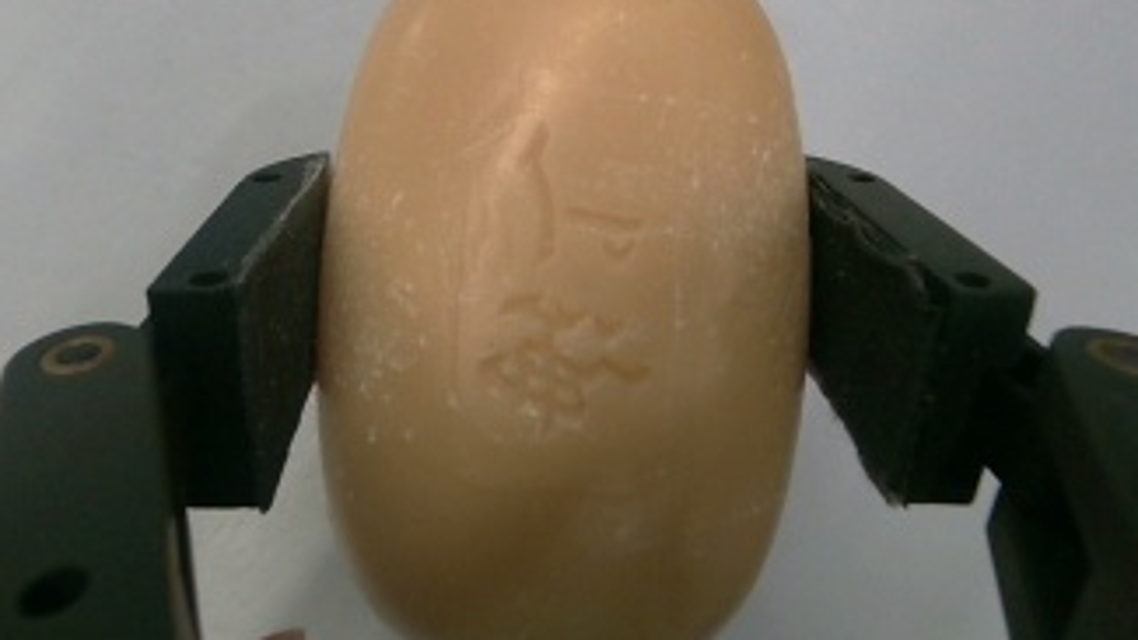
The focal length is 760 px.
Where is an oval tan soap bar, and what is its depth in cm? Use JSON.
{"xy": [561, 365], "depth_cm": 8.0}
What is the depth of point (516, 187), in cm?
8.2
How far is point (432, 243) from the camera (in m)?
0.084
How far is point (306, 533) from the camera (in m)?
0.134
